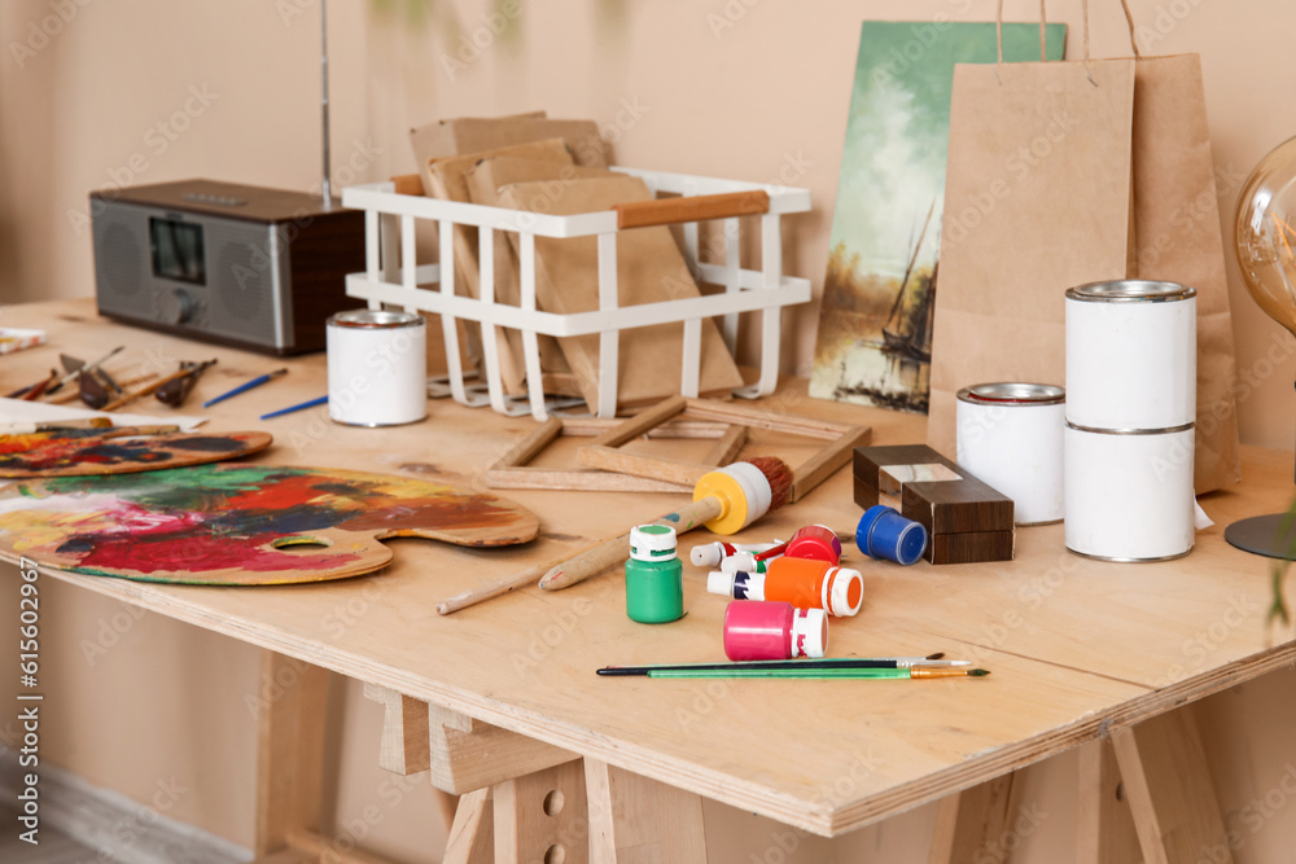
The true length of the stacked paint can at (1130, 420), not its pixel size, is 0.18 meters.
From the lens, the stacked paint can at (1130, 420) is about 1.39 meters away.
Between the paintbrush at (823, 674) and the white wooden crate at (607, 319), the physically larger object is the white wooden crate.
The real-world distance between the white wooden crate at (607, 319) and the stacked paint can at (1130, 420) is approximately 0.52 meters.
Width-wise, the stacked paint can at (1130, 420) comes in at 0.08 meters.
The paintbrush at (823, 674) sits 1.25 meters from the camera.
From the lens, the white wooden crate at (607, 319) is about 1.77 meters away.
